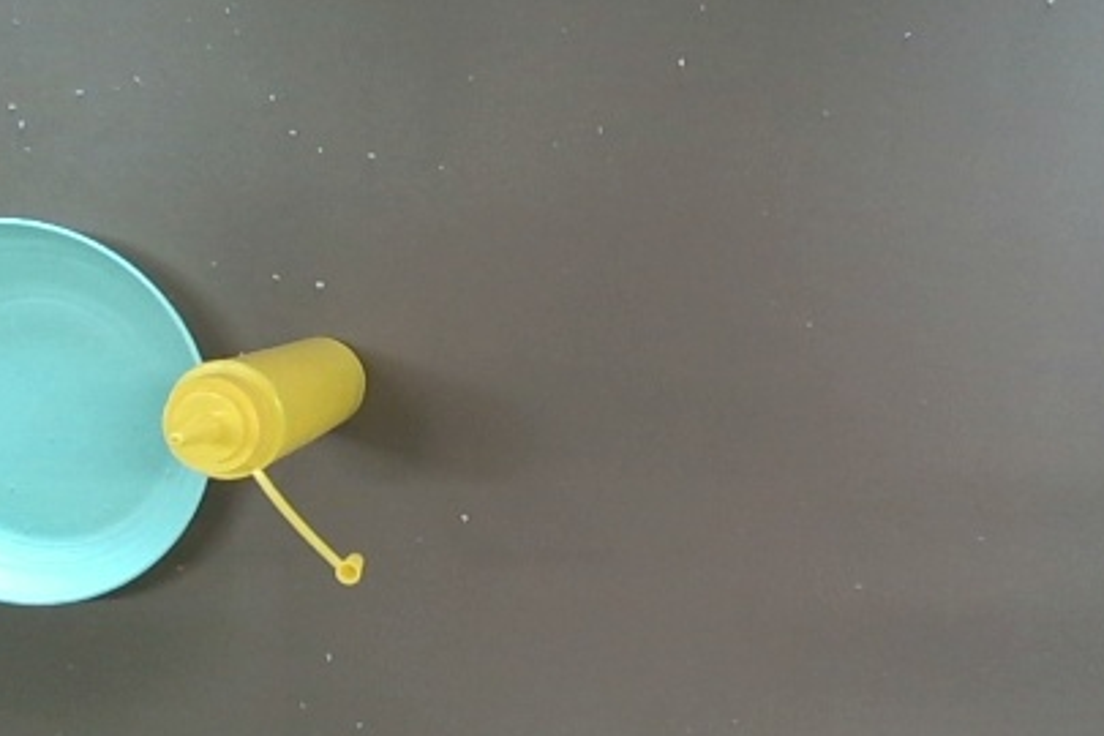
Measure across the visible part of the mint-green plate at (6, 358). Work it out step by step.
Real size ~ 19.7 cm
Opposite edges: (2, 218), (19, 602)
Size in the image = sqrt((19 - 2)**2 + (602 - 218)**2) = 384 px
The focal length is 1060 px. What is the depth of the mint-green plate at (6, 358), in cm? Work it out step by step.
Distance = focal length * real size / size in the image = 1060 * 19.7 / 384 = 54.4 cm
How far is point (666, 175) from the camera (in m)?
0.54
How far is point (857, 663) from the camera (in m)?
0.58
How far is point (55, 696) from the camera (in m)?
0.58
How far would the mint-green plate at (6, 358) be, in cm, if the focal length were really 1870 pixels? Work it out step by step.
Distance = focal length * real size / size in the image = 1870 * 19.7 / 384 = 95.9 cm
